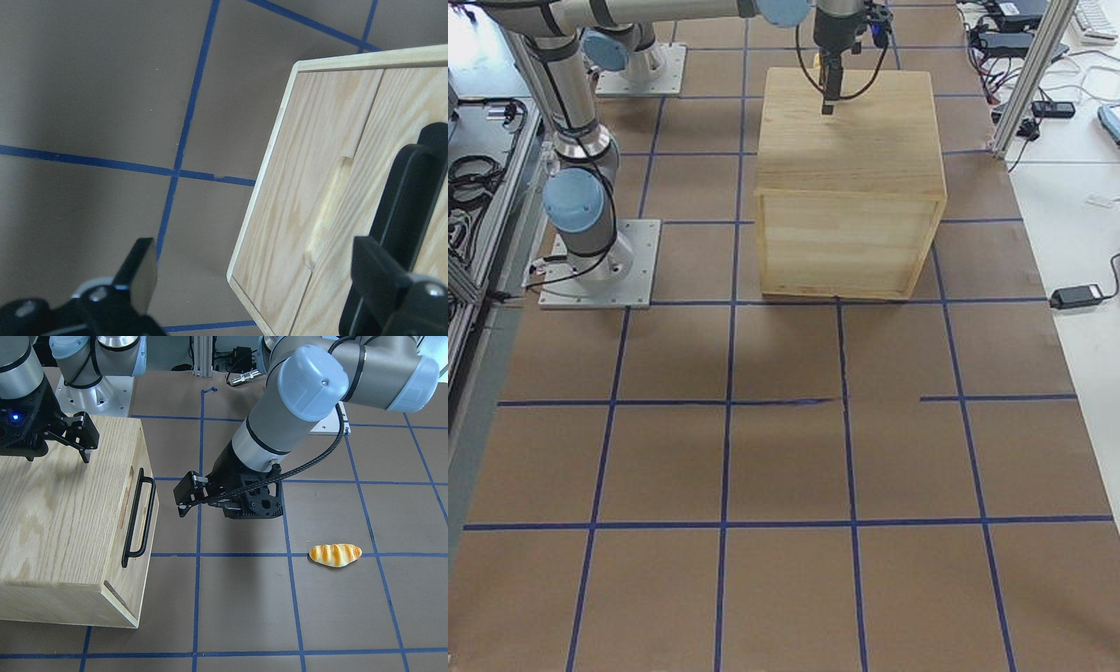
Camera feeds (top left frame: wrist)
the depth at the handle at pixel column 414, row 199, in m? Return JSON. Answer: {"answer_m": 0.241}
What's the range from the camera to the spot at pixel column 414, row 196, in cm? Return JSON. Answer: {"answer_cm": 24.0}
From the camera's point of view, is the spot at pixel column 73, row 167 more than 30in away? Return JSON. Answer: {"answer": false}
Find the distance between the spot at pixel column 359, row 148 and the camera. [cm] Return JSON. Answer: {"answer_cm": 31.5}
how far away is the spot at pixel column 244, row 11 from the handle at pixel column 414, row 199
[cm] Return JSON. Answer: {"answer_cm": 30.1}
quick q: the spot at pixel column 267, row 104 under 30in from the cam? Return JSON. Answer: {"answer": true}
